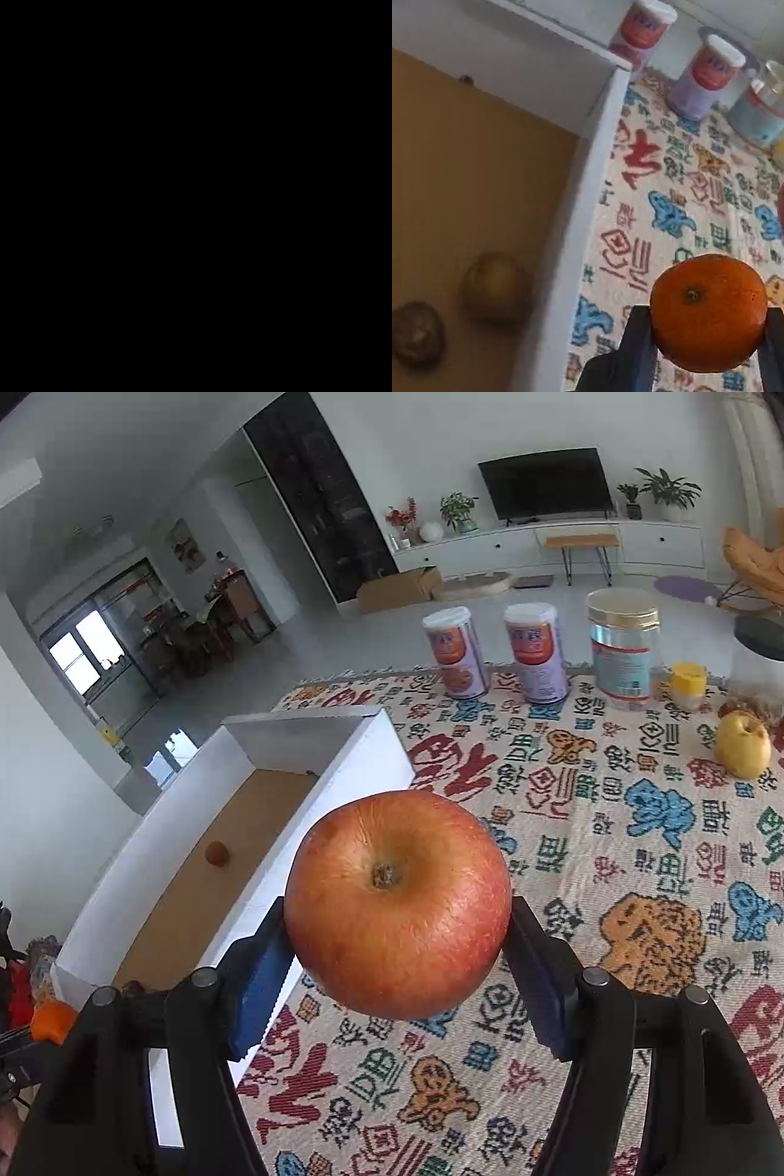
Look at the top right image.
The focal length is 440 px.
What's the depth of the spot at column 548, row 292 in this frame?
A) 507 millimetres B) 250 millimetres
B) 250 millimetres
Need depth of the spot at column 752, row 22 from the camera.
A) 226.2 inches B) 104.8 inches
B) 104.8 inches
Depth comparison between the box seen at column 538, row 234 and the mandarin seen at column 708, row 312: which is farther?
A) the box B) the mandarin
A) the box
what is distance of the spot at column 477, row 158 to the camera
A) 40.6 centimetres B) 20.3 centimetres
A) 40.6 centimetres
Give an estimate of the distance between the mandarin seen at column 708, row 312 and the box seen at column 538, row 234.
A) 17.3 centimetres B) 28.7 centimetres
B) 28.7 centimetres
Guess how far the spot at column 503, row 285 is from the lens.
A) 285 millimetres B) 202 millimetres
A) 285 millimetres
